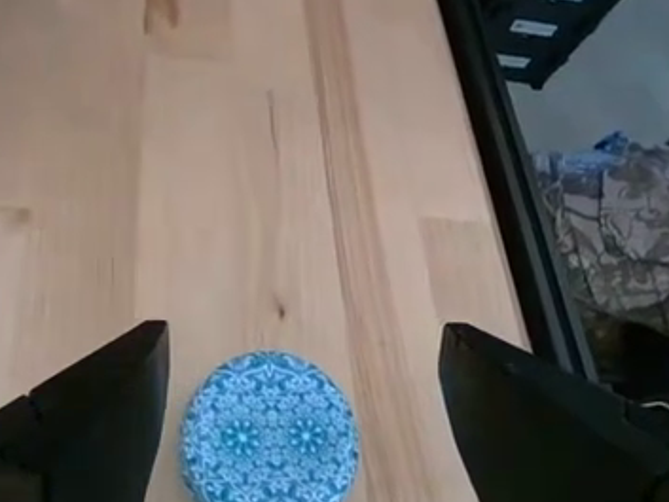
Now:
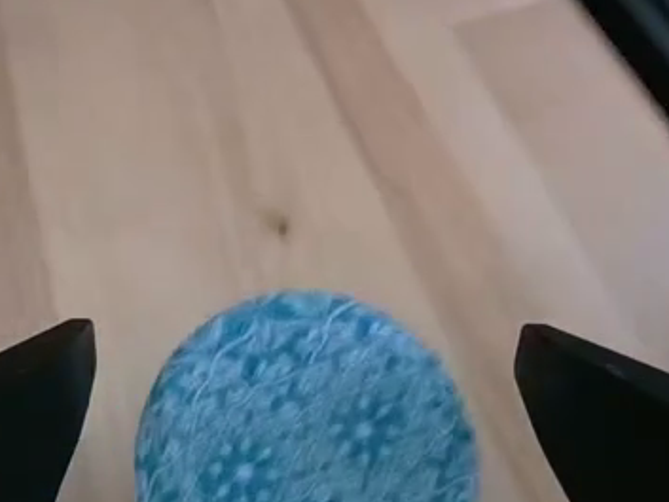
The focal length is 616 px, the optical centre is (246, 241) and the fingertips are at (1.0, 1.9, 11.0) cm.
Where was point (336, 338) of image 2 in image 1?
[305, 385]
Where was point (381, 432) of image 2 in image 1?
[314, 439]
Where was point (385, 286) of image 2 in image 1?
[334, 366]
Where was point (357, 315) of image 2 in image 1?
[318, 377]
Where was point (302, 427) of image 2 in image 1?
[276, 425]
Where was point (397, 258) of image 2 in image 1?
[342, 350]
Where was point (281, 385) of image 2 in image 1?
[271, 401]
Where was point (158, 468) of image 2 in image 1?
[200, 422]
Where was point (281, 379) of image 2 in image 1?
[271, 398]
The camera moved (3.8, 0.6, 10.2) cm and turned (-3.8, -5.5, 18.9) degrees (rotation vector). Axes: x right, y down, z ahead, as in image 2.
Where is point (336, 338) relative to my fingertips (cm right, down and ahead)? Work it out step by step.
In image 1: (305, 385)
Lens distortion: small
Without the rotation = (305, 385) rotated by (3.8, 5.5, -18.9) degrees = (401, 309)
Shift in x = 401 - 336 = 65 px
Pixels from centre = 401 - 246 = 155 px
Depth = (focal length * move right - pixels from centre * move ahead) / shift = (616 * 3.8 - 155 * 10.2) / 65 = (2340.8 - 1581) / 65 = 759.8 / 65 = 11.7 cm
Right of the camera = (x - centre x) * depth / focal length = (336 - 246) * 11.7 / 616 = 1.7 cm
Down from the camera = (y - centre y) * depth / focal length = (338 - 241) * 11.7 / 616 = 1.8 cm
From the fingertips = (right, down, depth) - fingertips = (1.7, 1.8, 11.7) - (1.0, 1.9, 11.0) = (0.7, -0.1, 0.7) cm
Would closing now pinch that exact spot? maybe
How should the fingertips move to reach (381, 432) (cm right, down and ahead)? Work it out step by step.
In image 1: (314, 439)
Lens distortion: small
Without the rotation = (314, 439) rotated by (3.8, 5.5, -18.9) degrees = (426, 357)
Shift in y = 357 - 432 = -75 px
Pixels from centre = 357 - 241 = 116 px
Depth = (focal length * move down - pixels from centre * move ahead) / shift = (616 * 0.6 - 116 * 10.2) / (-75) = (369.6 - 1183.2) / (-75) = -813.6 / (-75) = 10.8 cm
Right of the camera = (x - centre x) * depth / focal length = (381 - 246) * 10.8 / 616 = 2.4 cm
Down from the camera = (y - centre y) * depth / focal length = (432 - 241) * 10.8 / 616 = 3.3 cm
From the fingertips = (right, down, depth) - fingertips = (2.4, 3.3, 10.8) - (1.0, 1.9, 11.0) = (1.4, 1.4, -0.2) cm
Would closing now pinch that exact spot? maybe
